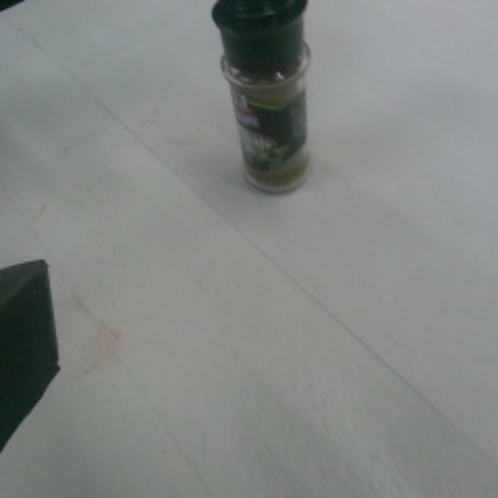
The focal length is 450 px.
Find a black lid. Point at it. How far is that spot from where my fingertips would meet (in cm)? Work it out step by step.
Where the fingertips would meet: at (271, 274), depth ≈ 11.2 cm
Black lid: at (260, 25), depth ≈ 18.3 cm
Ahead = object depth - fingertip depth = 18.3 - 11.2 = 7.1 cm
Right of the fingertips ≈ 0.1 cm
Down from the fingertips ≈ -9.7 cm
Distance = sqrt(ahead^2 + right^2 + down^2) = sqrt(7.1^2 + 0.1^2 + (-9.7)^2) = 12.0 cm
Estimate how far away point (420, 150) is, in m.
0.269
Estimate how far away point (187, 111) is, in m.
0.321
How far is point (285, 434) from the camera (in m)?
0.190
